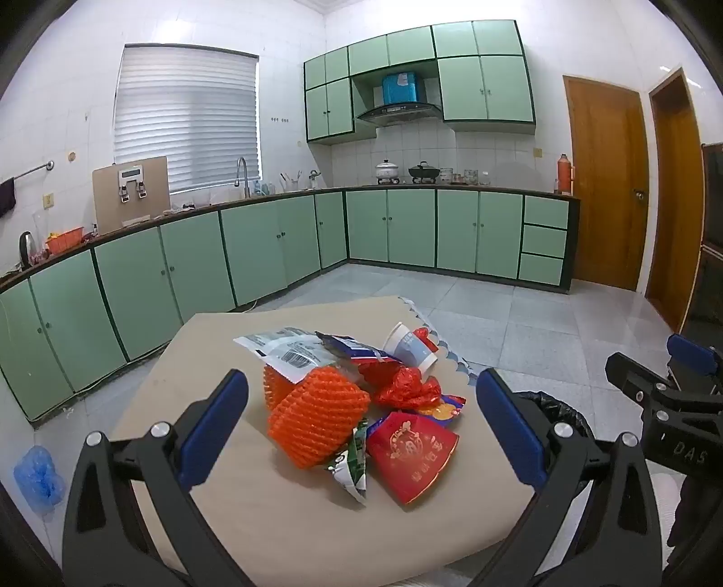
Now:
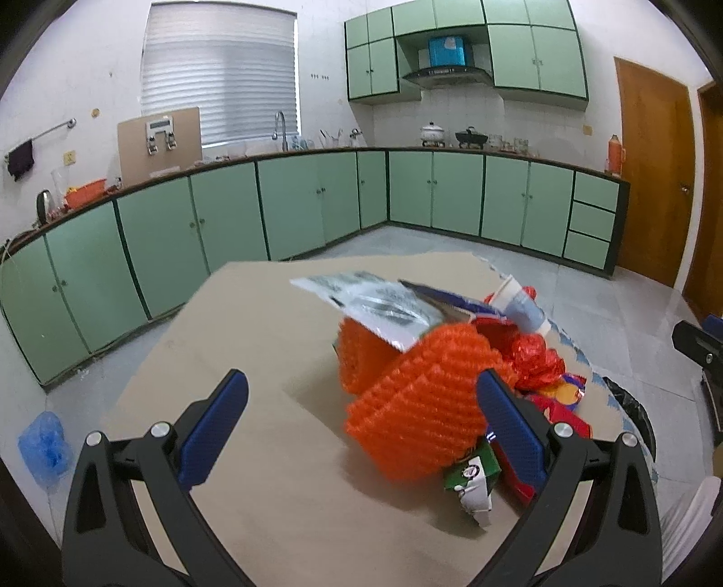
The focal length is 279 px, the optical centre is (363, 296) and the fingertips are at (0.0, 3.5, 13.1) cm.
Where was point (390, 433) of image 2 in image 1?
[288, 433]
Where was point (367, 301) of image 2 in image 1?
[280, 352]
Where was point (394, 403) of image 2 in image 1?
[286, 414]
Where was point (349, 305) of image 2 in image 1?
[268, 355]
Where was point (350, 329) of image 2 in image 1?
[268, 371]
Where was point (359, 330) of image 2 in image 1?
[272, 371]
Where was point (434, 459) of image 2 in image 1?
[315, 450]
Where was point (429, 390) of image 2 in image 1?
[304, 406]
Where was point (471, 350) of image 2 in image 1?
[328, 382]
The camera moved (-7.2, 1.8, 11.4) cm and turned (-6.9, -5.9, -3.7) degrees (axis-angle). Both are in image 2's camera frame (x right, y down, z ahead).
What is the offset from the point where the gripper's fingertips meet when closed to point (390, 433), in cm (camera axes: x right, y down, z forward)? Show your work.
Match in image 1: (288, 433)
Lens distortion: too large to triangulate
Depth by eye ≈ 15.2 cm
Right of the camera ≈ 1.6 cm
Down from the camera ≈ 8.2 cm
Offset = (right, down, depth) − fingertips = (1.6, 8.2, 15.2) − (0.0, 3.5, 13.1) = (1.6, 4.7, 2.1) cm
Between the fingers? no
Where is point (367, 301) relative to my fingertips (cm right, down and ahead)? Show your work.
Match in image 1: (280, 352)
Lens distortion: too large to triangulate
Depth by eye ≈ 21.6 cm
Right of the camera = (x − centre x) × depth ÷ focal length = (367 − 363) × 21.6 ÷ 279 = 0.3 cm
Down from the camera = (y − centre y) × depth ÷ focal length = (301 − 296) × 21.6 ÷ 279 = 0.4 cm
Offset = (right, down, depth) − fingertips = (0.3, 0.4, 21.6) − (0.0, 3.5, 13.1) = (0.3, -3.1, 8.5) cm
Between the fingers? no
